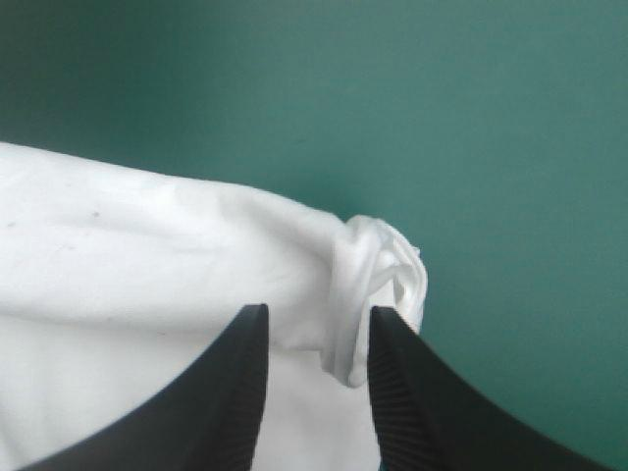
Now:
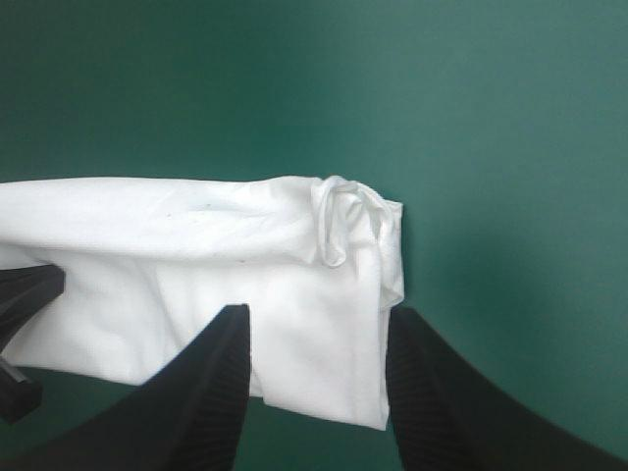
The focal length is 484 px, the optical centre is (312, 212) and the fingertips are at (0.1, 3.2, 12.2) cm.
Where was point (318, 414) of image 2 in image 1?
out of view
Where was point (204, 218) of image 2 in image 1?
[90, 243]
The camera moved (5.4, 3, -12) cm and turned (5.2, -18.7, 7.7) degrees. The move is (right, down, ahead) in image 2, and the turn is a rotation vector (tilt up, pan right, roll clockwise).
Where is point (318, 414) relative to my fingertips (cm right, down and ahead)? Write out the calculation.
In image 1: out of view, so can't triangulate
Estimated depth ≈ 30.0 cm
Right of the camera = (x - centre x) * depth / focal length = (318 - 312) * 30.0 / 484 = 0.4 cm
Down from the camera = (y - centre y) * depth / focal length = (414 - 212) * 30.0 / 484 = 12.5 cm
Offset = (right, down, depth) - fingertips = (0.4, 12.5, 30.0) - (0.1, 3.2, 12.2) = (0.3, 9.3, 17.8) cm
Would closing now pinch that exact spot? no
